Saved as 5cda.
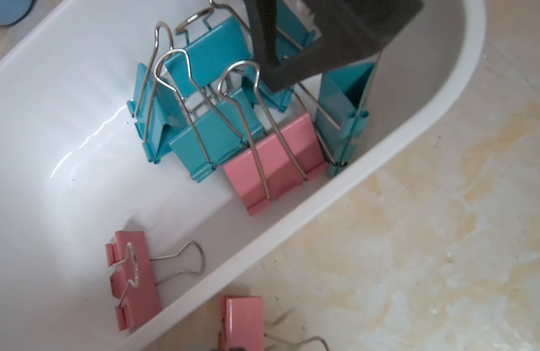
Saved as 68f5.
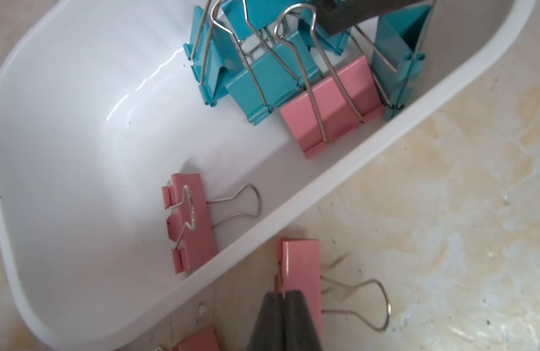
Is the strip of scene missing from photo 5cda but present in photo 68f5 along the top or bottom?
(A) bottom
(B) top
(A)
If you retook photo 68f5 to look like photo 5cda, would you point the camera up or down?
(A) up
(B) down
(A)
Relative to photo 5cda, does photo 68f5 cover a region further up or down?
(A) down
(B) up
(A)
